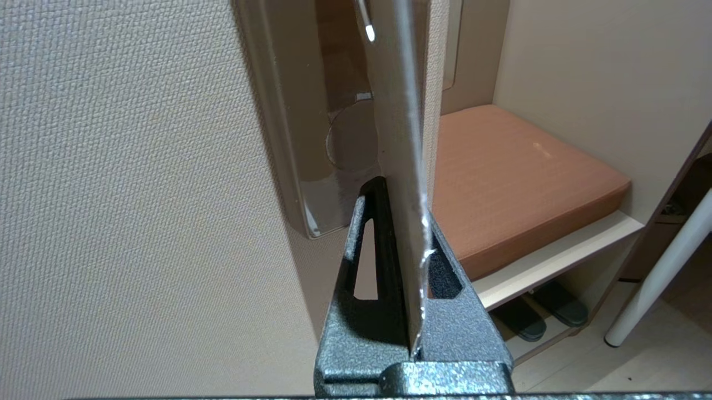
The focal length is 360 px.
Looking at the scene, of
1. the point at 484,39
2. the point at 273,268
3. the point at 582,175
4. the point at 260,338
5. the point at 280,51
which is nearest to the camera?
the point at 280,51

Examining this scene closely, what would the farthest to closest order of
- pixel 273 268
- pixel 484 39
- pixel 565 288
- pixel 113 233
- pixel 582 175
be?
pixel 565 288, pixel 484 39, pixel 582 175, pixel 273 268, pixel 113 233

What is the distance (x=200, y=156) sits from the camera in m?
0.159

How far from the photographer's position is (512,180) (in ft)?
2.487

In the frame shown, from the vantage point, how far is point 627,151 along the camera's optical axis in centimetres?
74.9

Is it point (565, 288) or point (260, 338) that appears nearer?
point (260, 338)

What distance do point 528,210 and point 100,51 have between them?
708 mm

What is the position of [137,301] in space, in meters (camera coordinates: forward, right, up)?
(0.187, -0.113, -0.048)

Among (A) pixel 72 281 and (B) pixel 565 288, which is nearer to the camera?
(A) pixel 72 281

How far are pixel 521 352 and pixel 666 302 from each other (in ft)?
1.810

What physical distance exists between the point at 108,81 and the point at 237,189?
68mm

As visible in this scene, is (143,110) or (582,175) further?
(582,175)

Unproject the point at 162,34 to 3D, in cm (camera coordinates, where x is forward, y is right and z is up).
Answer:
(12.7, -6.9, 6.3)

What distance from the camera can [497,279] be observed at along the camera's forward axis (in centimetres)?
68.7

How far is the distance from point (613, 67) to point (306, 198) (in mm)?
814

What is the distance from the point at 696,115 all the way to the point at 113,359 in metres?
0.882

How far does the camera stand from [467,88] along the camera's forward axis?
981 mm

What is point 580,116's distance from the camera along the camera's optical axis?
32.04 inches

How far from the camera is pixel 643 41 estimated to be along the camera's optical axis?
0.651 meters

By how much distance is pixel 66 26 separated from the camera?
0.379 feet

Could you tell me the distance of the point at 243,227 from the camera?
7.58 inches

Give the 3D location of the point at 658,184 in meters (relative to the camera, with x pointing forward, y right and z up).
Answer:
(0.717, 0.612, 0.051)

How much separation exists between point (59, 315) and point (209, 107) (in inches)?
4.91
